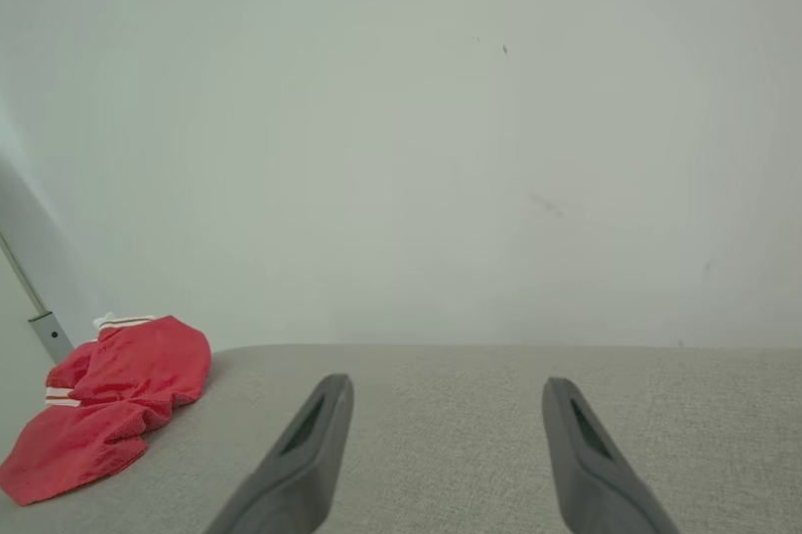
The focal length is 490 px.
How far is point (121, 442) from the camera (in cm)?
35.0
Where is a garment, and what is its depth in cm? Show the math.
Position in the image: (119, 403)
Opposite edges: (11, 498), (185, 323)
Size in pixels = √((185 - 11)² + (498 - 323)²) = 247 px
True size ≈ 20.5 cm
Distance = focal length · true size / size in pixels = 490 · 20.5 / 247 = 40.7 cm
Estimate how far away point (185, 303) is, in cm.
88.3
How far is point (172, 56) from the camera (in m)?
0.645
